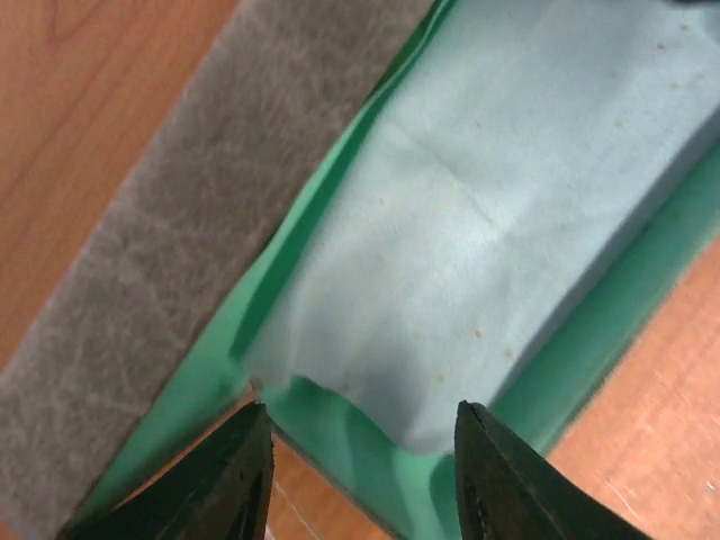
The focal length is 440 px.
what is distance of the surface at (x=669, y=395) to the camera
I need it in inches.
4.5 in
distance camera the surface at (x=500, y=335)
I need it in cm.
11.6 cm
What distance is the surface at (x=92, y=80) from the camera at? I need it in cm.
13.8 cm
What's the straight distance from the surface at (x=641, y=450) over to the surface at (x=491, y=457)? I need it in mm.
64 mm
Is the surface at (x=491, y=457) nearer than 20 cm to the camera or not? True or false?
true
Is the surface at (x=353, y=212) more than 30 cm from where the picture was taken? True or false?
false
